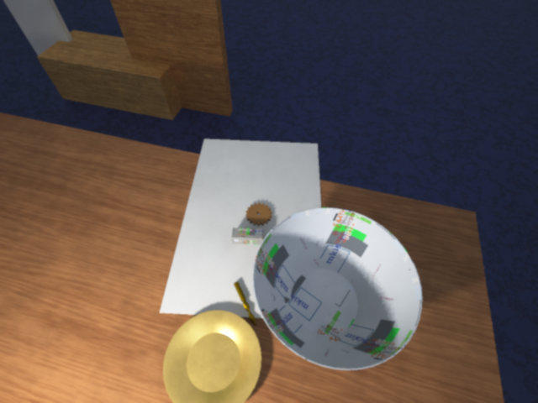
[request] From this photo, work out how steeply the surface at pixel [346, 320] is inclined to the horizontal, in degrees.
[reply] approximately 0 degrees
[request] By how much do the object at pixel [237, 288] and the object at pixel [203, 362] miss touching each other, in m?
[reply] approximately 0.010 metres
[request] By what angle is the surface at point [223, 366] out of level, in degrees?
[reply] approximately 0 degrees
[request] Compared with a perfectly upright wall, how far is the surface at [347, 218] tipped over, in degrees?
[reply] approximately 18 degrees
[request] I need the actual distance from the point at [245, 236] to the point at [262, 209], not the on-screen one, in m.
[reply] approximately 0.084 metres
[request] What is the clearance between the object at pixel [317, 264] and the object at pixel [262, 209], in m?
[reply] approximately 0.106 metres
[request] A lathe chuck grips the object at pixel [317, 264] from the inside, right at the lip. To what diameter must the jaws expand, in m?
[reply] approximately 0.243 metres
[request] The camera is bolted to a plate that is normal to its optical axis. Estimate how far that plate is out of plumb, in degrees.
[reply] approximately 54 degrees
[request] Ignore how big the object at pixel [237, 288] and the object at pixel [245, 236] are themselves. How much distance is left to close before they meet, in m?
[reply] approximately 0.080 metres
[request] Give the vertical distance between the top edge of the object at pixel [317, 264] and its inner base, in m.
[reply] approximately 0.110 metres
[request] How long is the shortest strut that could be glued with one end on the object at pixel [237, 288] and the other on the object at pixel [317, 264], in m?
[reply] approximately 0.051 metres
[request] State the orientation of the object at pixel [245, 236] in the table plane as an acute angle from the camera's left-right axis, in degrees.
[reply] approximately 2 degrees
